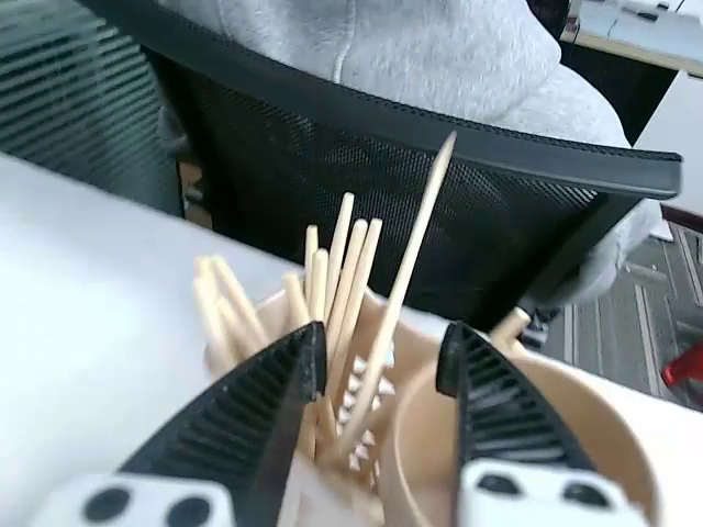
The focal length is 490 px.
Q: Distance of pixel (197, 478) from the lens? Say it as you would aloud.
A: Eight centimetres
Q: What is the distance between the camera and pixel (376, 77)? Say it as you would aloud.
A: Thirty-seven centimetres
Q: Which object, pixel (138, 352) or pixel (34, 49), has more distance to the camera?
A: Pixel (34, 49)
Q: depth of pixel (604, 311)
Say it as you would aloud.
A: One hundred fifty-one centimetres
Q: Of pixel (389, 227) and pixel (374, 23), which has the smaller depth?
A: Pixel (374, 23)
